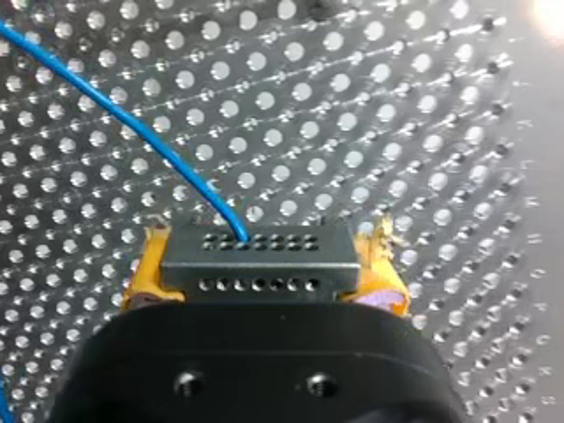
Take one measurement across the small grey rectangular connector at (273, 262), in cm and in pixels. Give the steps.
Actual span: about 4.3 cm
Endpoints: (163, 262), (356, 262)
Apparent span = 356 - 163 = 193 px
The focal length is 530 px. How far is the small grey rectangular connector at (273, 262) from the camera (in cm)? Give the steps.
Depth = focal length * actual span / apparent span = 530 * 4.3 / 193 = 11.8 cm
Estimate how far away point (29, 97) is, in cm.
30.6
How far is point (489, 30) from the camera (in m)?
0.250
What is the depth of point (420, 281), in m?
0.295
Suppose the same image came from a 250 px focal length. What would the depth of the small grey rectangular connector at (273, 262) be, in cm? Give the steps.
Depth = focal length * actual span / apparent span = 250 * 4.3 / 193 = 5.6 cm
